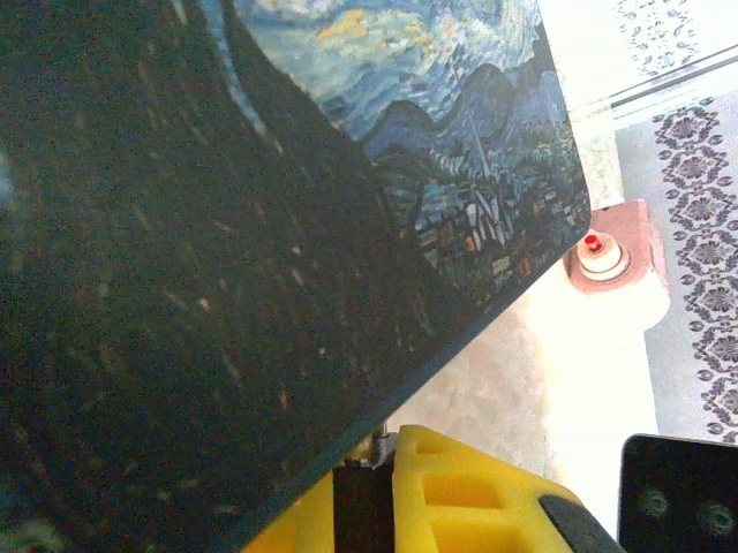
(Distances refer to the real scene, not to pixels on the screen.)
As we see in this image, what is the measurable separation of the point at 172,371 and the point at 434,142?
0.05m

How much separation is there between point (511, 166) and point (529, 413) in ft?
0.66

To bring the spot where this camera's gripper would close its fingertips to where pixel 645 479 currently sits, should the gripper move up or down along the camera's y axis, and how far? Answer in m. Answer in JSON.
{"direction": "down", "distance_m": 0.033}

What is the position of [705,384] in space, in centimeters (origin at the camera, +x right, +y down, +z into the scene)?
(40.6, 12.3, 53.0)

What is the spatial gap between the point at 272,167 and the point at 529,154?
0.07 metres

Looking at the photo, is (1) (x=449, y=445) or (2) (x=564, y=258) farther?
(2) (x=564, y=258)

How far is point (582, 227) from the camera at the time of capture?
0.12 metres

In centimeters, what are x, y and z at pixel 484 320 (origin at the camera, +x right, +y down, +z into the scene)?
(2.1, 0.7, 7.7)

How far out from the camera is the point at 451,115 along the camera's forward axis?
0.259ft

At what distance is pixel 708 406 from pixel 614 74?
0.44 metres

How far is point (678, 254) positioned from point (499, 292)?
63.1 cm

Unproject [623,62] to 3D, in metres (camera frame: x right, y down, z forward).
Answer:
(0.348, -0.289, 0.596)

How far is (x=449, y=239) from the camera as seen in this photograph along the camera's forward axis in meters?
0.07

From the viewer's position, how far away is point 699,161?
590 mm

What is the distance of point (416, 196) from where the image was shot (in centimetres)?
6.7

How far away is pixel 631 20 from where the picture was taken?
53.6cm

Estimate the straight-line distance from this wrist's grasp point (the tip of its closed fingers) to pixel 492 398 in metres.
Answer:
0.15

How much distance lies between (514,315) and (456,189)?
0.678 ft

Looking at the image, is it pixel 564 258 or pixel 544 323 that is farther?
pixel 564 258

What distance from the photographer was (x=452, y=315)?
0.07 m

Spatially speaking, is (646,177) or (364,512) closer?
(364,512)

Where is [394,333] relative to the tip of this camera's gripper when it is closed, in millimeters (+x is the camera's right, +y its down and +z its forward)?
(4, -27, -35)

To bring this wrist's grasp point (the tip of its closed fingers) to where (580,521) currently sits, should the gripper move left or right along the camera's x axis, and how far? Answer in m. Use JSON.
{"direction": "right", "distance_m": 0.027}

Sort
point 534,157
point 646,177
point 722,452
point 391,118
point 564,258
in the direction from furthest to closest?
point 646,177, point 564,258, point 722,452, point 534,157, point 391,118

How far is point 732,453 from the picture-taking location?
0.13 metres

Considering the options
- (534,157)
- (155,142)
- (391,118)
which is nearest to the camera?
(155,142)

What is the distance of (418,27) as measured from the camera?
75 millimetres
